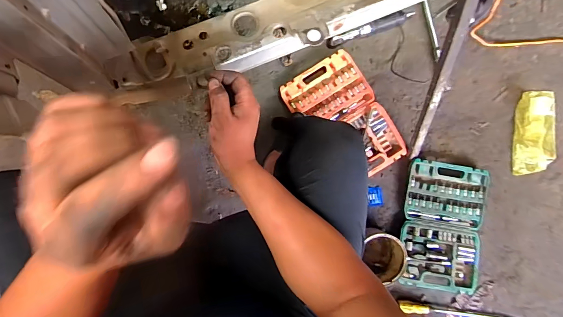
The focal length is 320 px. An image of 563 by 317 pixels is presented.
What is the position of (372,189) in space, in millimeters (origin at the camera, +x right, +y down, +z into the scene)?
(293, 100, 1085)

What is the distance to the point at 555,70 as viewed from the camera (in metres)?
1.14

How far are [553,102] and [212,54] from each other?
3.830 ft

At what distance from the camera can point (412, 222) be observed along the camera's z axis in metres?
1.07

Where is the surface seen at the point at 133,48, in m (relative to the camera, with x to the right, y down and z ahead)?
(-0.245, -0.181, 0.517)

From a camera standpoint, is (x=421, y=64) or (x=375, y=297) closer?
(x=375, y=297)

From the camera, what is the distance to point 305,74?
105.4cm

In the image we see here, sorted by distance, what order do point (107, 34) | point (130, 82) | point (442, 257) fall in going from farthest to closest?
point (442, 257)
point (130, 82)
point (107, 34)

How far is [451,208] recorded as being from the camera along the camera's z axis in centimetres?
109.0

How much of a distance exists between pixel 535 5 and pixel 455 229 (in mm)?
809

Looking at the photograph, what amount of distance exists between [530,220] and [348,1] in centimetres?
103.3

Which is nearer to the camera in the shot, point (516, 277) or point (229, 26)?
point (229, 26)

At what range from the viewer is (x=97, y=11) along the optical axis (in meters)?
0.38

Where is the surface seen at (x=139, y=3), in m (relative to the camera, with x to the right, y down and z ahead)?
(-0.467, -0.506, 1.025)

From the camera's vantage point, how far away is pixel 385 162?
1077 mm

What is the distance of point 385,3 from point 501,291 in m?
1.03

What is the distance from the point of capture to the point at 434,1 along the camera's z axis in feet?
3.57

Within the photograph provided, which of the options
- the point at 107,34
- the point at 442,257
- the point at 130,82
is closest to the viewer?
the point at 107,34

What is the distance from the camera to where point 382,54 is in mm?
1094

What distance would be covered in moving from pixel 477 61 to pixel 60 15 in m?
1.21

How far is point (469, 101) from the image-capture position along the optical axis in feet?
3.85

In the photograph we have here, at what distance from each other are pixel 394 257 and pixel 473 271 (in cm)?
25.4

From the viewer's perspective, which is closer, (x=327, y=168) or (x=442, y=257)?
(x=327, y=168)
